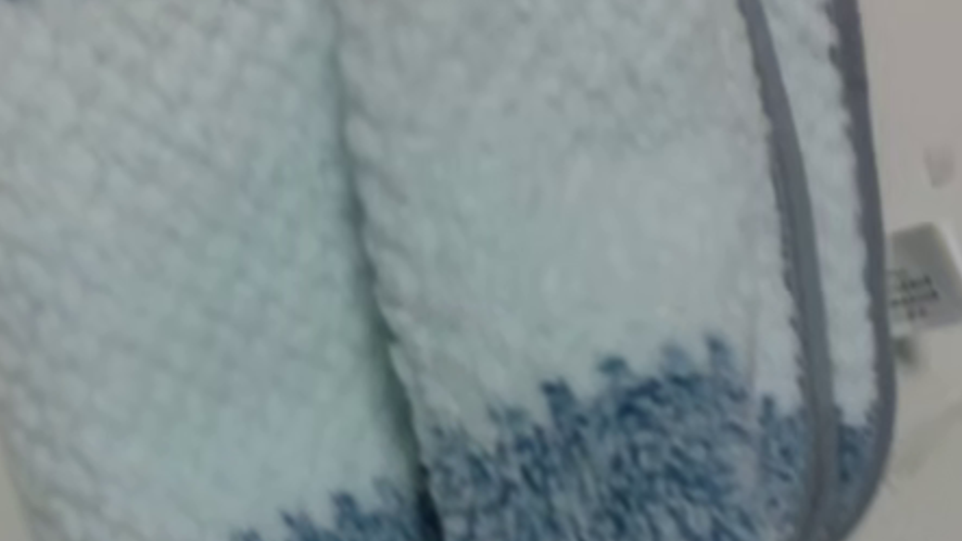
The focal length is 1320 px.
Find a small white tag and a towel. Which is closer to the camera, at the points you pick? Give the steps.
Small white tag: pixel (930, 292), depth ≈ 25.4 cm
Towel: pixel (111, 48), depth ≈ 19.6 cm
Depths: 19.6 < 25.4
Closer to the camera: towel
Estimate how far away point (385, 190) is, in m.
0.189
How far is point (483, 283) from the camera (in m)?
0.189
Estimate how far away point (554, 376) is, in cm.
18.7
